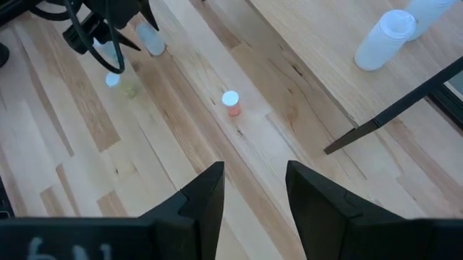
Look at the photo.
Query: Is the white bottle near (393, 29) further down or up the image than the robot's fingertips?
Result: Up.
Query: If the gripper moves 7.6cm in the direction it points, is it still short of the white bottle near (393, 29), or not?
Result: Yes.
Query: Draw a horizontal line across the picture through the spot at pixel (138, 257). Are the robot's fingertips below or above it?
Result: Above.
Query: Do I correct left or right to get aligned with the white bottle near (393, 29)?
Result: Right.
